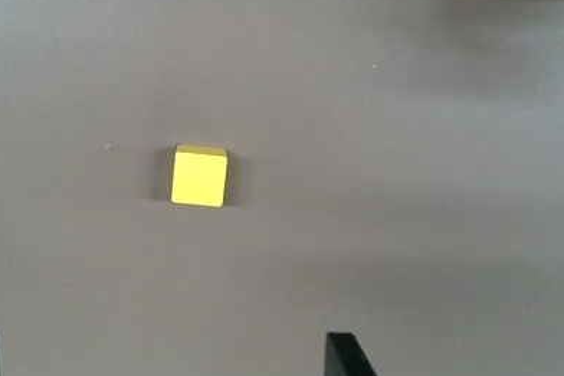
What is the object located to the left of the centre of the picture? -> It is a small yellow block.
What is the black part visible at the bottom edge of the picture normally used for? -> Gripping objects
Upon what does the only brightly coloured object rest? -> It rests on a plain grey surface.
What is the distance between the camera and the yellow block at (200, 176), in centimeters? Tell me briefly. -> The yellow block at (200, 176) has a depth from the camera of 53.6 centimeters.
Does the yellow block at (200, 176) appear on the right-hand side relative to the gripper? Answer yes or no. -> yes
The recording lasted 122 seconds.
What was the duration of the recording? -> 122 seconds
